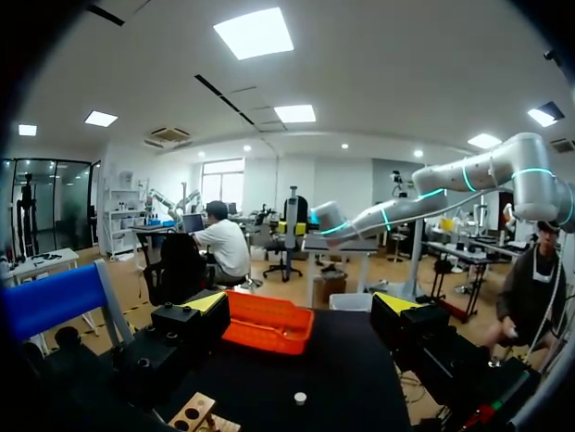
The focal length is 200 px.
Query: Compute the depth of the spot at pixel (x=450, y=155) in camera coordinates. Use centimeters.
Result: 330.4 cm
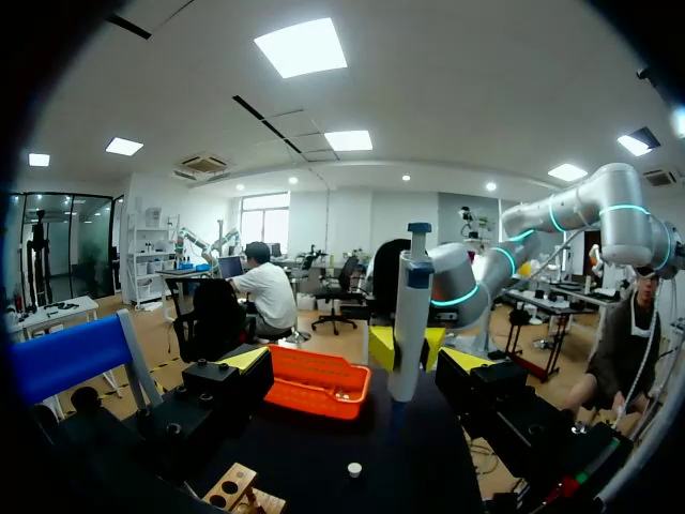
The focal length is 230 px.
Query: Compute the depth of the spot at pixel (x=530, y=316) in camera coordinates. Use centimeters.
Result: 302.6 cm
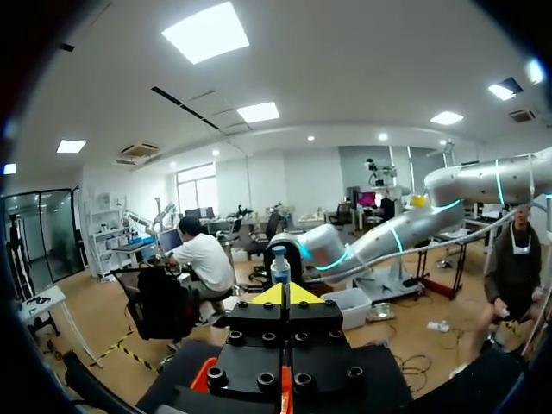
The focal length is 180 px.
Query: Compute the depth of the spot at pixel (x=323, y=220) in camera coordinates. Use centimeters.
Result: 330.4 cm
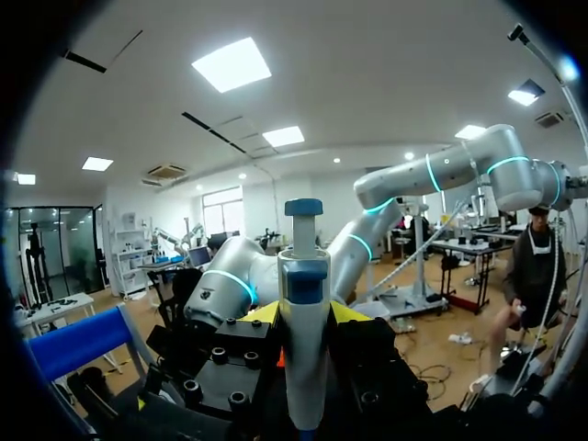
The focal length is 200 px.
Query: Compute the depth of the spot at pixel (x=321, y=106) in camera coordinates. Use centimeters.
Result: 219.3 cm
